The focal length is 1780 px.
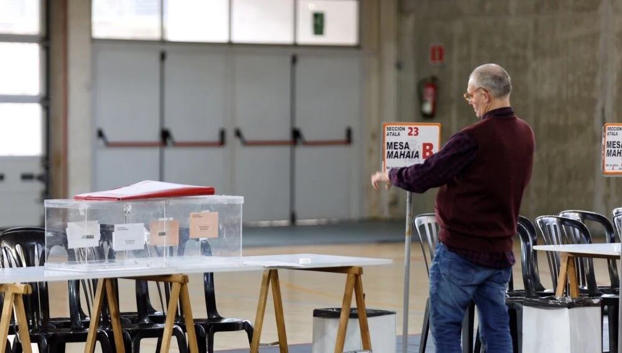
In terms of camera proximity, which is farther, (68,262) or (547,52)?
(547,52)

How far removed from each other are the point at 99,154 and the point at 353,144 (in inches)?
166

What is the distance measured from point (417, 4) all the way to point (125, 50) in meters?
4.79

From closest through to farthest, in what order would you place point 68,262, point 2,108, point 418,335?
point 68,262
point 418,335
point 2,108

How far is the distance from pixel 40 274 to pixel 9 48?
15192 mm

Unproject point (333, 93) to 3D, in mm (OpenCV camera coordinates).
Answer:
(329, -1206, 25710)

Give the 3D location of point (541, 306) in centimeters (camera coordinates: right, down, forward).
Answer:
(118, 67, 912)

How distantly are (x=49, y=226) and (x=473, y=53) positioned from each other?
17.3 meters

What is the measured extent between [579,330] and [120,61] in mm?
15108

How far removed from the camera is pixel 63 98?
2309cm

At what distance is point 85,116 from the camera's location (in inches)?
918

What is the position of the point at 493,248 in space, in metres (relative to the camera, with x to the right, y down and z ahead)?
(0.80, 0.32, 7.77)

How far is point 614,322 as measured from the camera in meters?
10.1

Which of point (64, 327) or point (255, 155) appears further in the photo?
point (255, 155)

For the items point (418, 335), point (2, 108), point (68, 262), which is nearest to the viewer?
point (68, 262)

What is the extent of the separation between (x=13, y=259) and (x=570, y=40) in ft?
49.2

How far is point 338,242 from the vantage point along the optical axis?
2145 cm

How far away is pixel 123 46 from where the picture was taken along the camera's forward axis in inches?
924

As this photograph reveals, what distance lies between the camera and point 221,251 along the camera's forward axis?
8.54 meters

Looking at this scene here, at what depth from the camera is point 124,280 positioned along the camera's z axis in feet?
55.3

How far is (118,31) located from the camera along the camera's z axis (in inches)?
926

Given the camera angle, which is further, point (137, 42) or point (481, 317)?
point (137, 42)

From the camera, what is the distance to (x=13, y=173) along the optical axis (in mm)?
22652
